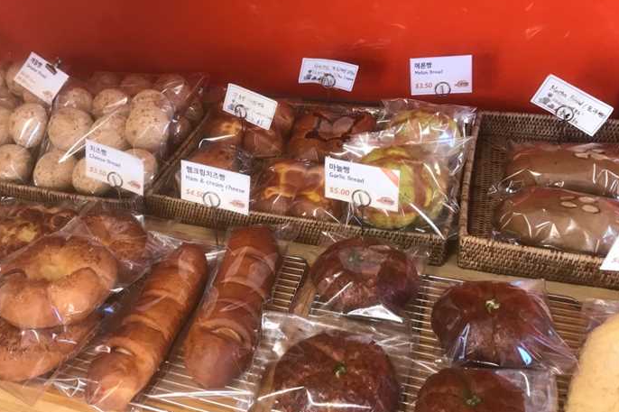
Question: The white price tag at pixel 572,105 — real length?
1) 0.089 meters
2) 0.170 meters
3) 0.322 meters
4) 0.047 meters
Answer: 1

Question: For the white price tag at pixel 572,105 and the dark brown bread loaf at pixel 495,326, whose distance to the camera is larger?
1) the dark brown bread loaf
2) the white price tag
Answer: 2

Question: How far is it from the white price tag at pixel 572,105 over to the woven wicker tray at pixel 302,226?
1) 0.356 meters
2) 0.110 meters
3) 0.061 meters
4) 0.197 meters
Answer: 1

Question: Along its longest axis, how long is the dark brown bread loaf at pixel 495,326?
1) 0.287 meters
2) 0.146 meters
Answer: 2

